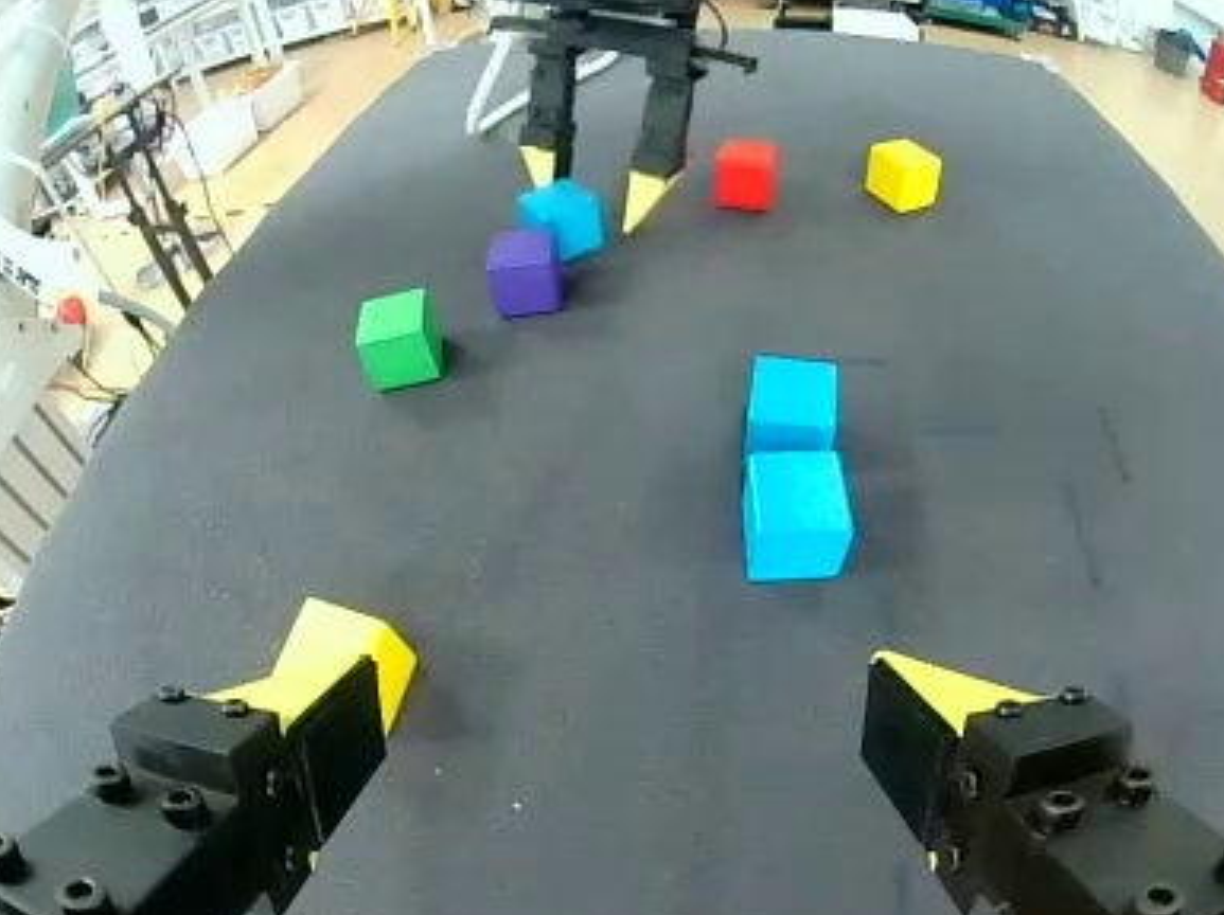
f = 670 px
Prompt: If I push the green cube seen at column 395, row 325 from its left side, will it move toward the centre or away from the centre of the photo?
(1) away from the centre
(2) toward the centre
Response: (2)

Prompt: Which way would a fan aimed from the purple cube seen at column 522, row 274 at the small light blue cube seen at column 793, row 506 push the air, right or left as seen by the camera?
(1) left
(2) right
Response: (2)

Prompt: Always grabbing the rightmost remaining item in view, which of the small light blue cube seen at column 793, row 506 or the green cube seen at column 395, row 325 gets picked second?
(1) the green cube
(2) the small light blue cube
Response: (1)

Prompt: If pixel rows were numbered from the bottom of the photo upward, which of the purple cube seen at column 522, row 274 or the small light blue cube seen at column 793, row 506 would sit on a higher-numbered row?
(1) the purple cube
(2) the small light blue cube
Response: (1)

